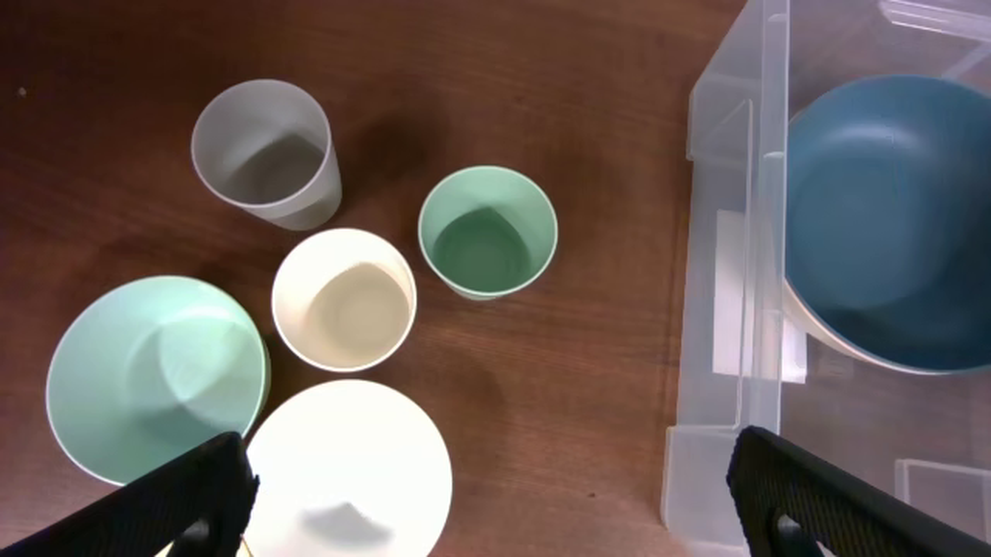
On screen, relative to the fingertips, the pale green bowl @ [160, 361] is higher.
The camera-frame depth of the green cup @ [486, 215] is 354 mm.
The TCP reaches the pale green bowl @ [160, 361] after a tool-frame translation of 223 mm to the left, 121 mm down and 201 mm forward.
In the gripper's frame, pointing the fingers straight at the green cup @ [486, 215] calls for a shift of 7 mm to the left and 43 mm down.
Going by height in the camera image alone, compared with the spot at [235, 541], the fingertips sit higher.
